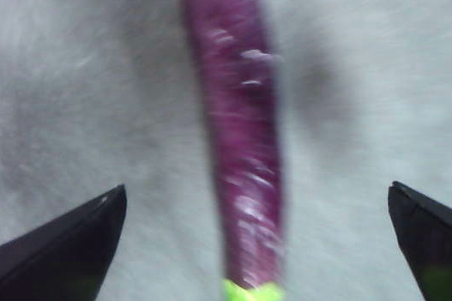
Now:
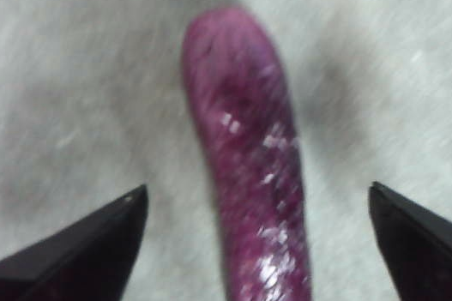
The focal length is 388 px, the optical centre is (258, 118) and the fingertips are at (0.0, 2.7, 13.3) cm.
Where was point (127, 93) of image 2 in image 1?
[135, 27]
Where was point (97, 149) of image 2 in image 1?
[109, 71]
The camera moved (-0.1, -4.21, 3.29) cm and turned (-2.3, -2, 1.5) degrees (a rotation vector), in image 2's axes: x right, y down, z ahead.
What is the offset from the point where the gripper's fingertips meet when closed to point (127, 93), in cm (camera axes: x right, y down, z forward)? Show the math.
In image 1: (135, 27)
Lens distortion: small
Without the rotation = (135, 27) rotated by (2.3, 2, -1.5) degrees = (146, 15)
Disparity in y = 15 - 93 = -78 px
Pixels from centre = 15 - 118 = -103 px
Depth = (focal length * move down - pixels from centre * move ahead) / disparity = (388 * (-4.21) - (-103) * 3.29) / (-78) = (-1633.48 - (-338.87)) / (-78) = -1294.61 / (-78) = 16.6 cm
Right of the camera = (x - centre x) * depth / focal length = (127 - 258) * 16.6 / 388 = -5.6 cm
Down from the camera = (y - centre y) * depth / focal length = (93 - 118) * 16.6 / 388 = -1.1 cm
From the fingertips = (right, down, depth) - fingertips = (-5.6, -1.1, 16.6) - (0.0, 2.7, 13.3) = (-5.6, -3.8, 3.3) cm
Between the fingers? no
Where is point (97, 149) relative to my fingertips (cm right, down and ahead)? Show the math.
In image 1: (109, 71)
Lens distortion: small
Without the rotation = (109, 71) rotated by (2.3, 2, -1.5) degrees = (122, 60)
Disparity in y = 60 - 149 = -89 px
Pixels from centre = 60 - 118 = -58 px
Depth = (focal length * move down - pixels from centre * move ahead) / disparity = (388 * (-4.21) - (-58) * 3.29) / (-89) = (-1633.48 - (-190.82)) / (-89) = -1442.66 / (-89) = 16.2 cm
Right of the camera = (x - centre x) * depth / focal length = (97 - 258) * 16.2 / 388 = -6.7 cm
Down from the camera = (y - centre y) * depth / focal length = (149 - 118) * 16.2 / 388 = 1.3 cm
From the fingertips = (right, down, depth) - fingertips = (-6.7, 1.3, 16.2) - (0.0, 2.7, 13.3) = (-6.7, -1.4, 2.9) cm
Between the fingers? no
